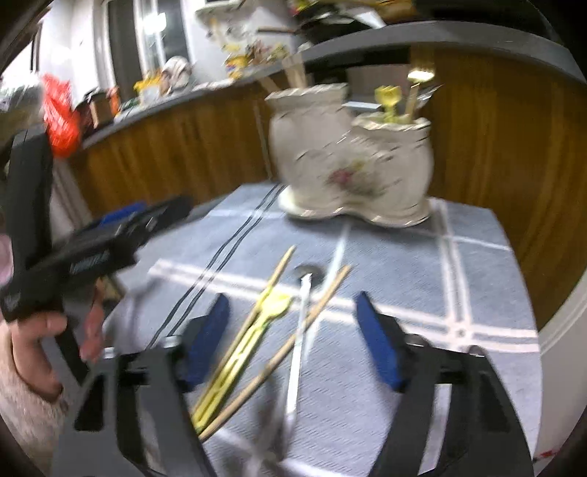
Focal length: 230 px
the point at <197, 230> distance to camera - 30.6 cm.
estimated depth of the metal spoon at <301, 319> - 17.3 cm.
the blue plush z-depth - Not in this picture.
